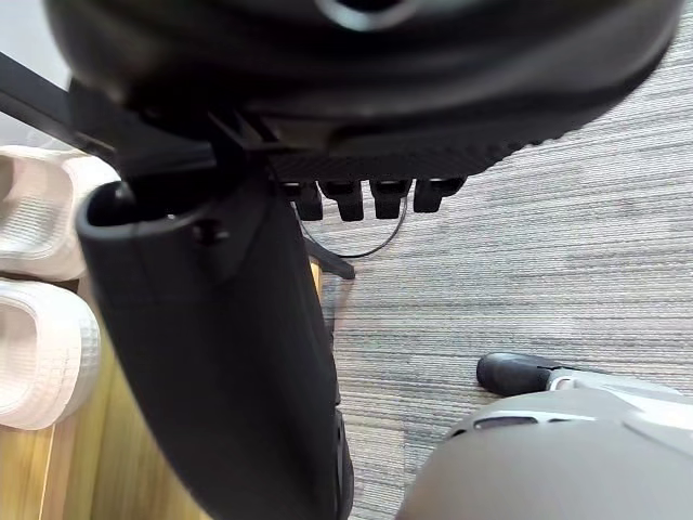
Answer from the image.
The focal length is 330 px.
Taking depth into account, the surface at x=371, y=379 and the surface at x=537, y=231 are 372 millimeters apart.
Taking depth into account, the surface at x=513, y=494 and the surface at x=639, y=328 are 511 millimeters apart.
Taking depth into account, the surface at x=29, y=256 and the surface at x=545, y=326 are 584 millimeters apart.
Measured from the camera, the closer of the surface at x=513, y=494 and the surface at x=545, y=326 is the surface at x=513, y=494.
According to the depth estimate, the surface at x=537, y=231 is 530 millimeters from the camera.
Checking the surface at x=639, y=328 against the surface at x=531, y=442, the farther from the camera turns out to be the surface at x=639, y=328.
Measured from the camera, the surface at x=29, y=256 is 197 millimeters away.
